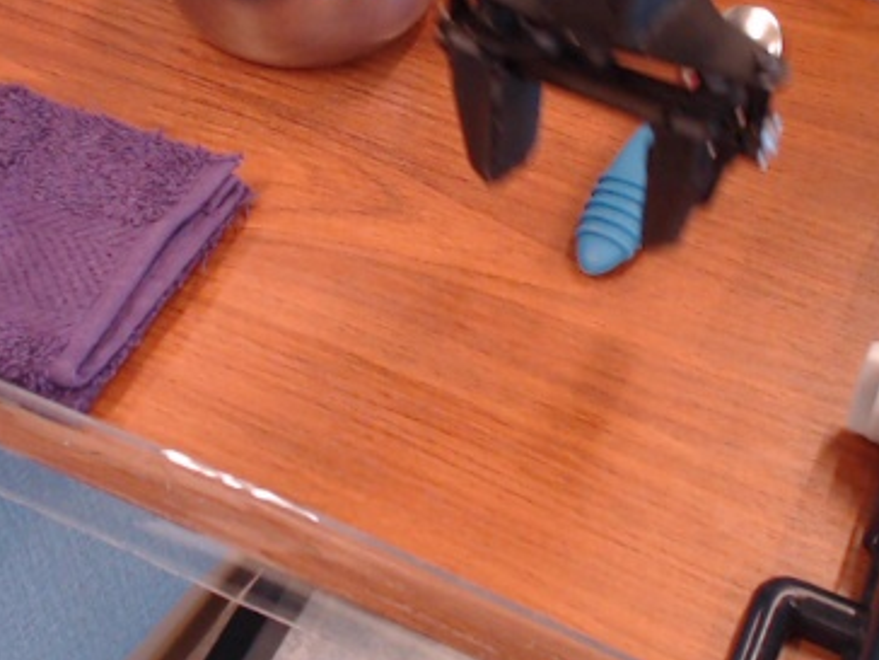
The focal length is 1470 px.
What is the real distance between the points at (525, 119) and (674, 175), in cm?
6.4
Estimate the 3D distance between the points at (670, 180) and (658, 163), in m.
0.006
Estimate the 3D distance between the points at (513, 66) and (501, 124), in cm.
1.9
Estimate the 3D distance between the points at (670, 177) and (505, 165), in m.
0.064
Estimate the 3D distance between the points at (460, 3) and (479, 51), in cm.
1.9
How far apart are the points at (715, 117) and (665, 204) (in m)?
0.032
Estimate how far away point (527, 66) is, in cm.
41.0
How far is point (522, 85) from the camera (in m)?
0.428
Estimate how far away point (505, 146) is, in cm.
43.3
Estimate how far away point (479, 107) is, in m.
0.418
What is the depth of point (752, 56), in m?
0.370
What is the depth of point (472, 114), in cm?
42.1
